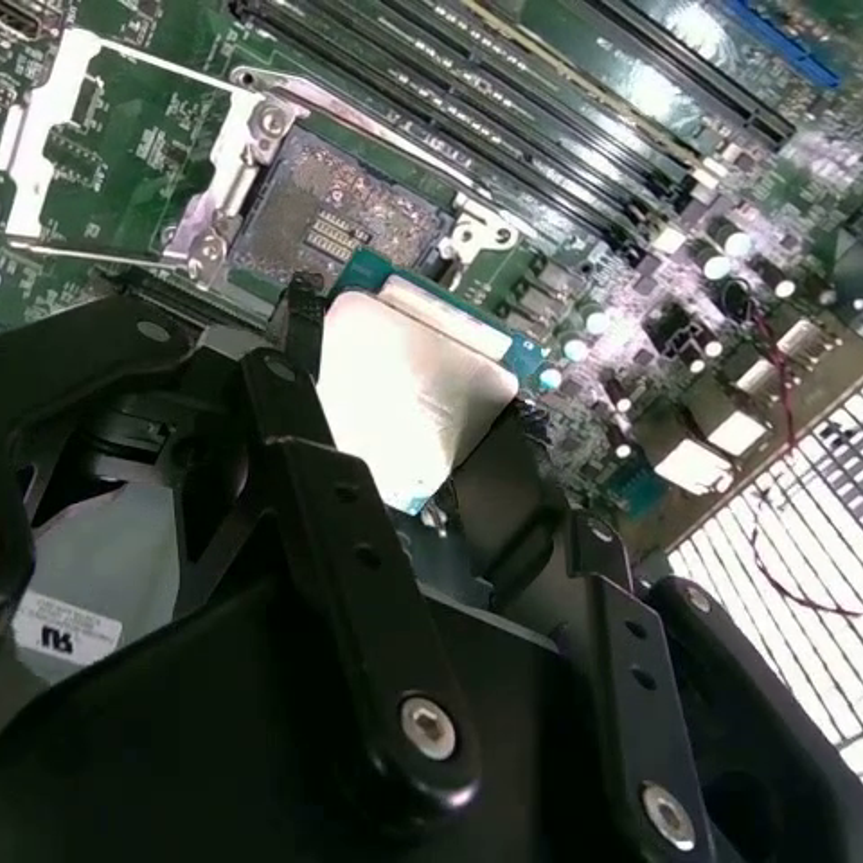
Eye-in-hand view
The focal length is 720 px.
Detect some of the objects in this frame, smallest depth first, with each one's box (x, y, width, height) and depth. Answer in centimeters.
black memory slot: [563, 0, 232, 149]; 19.5 cm
blue memory slot: [717, 0, 124, 90]; 19.6 cm
black memory slot: [381, 0, 309, 200]; 20.4 cm
black memory slot: [306, 0, 347, 225]; 21.8 cm
black memory slot: [234, 0, 401, 248]; 23.1 cm

